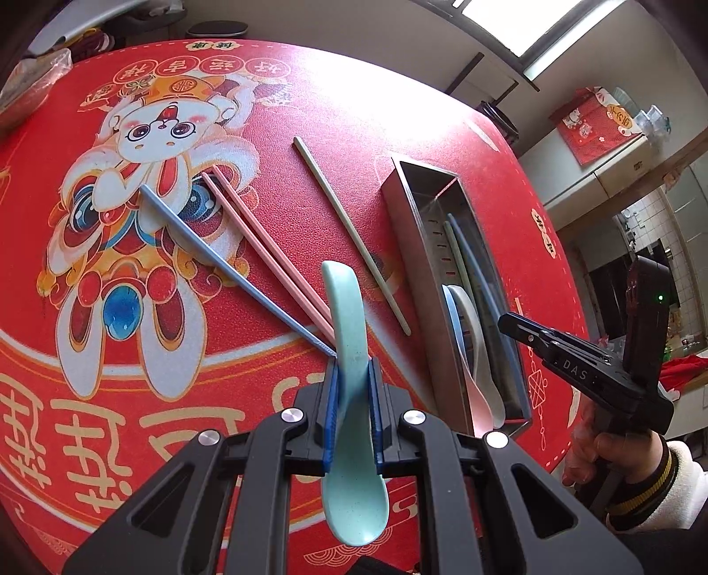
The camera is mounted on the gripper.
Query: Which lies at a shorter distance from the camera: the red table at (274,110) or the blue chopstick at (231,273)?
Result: blue chopstick
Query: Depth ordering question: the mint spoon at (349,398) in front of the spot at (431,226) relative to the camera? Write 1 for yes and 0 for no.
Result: 1
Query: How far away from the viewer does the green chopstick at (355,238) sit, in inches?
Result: 9.0
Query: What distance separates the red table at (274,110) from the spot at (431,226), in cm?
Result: 22.7
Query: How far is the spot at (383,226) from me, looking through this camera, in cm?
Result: 25.4
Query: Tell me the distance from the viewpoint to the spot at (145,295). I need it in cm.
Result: 14.9
